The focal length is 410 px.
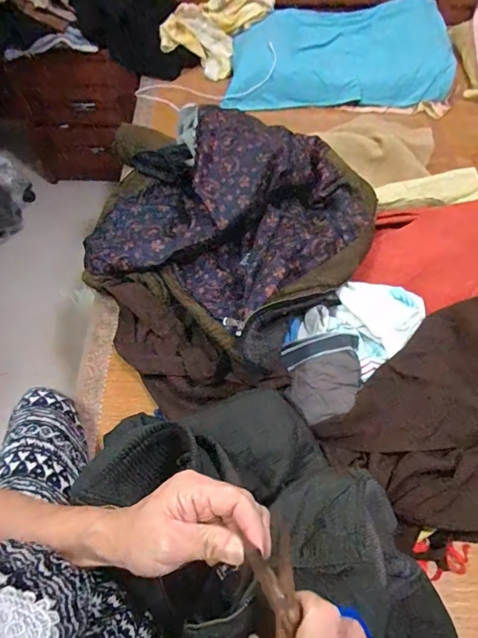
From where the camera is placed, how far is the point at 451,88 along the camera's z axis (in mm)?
1360

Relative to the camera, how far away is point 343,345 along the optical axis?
705 millimetres

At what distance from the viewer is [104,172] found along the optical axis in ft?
5.814

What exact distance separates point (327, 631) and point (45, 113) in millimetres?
1768

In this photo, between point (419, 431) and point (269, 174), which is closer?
point (419, 431)

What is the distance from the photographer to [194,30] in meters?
1.417

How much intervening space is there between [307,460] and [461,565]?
28.4 cm

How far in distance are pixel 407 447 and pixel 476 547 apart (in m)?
0.190

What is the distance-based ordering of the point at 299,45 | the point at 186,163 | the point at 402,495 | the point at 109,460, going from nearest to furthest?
1. the point at 109,460
2. the point at 402,495
3. the point at 186,163
4. the point at 299,45

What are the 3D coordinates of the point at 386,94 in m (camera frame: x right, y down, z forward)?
(0.431, -0.648, 1.335)

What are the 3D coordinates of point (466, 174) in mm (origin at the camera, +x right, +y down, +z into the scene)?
(496, -306, 973)

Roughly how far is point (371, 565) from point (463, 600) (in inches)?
12.66

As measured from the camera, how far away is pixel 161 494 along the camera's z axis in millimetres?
286

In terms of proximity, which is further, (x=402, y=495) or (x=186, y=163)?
(x=186, y=163)

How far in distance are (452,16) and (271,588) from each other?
193.9 cm

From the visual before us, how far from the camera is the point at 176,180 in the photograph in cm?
99.4

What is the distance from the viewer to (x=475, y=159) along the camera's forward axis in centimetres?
124.1

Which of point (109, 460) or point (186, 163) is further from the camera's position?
point (186, 163)

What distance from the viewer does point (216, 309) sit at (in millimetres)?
775

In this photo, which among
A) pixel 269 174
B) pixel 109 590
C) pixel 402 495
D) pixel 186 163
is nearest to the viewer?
pixel 109 590

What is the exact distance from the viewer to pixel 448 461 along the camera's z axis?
1.944 ft

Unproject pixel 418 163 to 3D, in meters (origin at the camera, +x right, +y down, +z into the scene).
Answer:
(0.423, -0.358, 1.055)

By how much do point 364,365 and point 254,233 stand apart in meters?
0.360
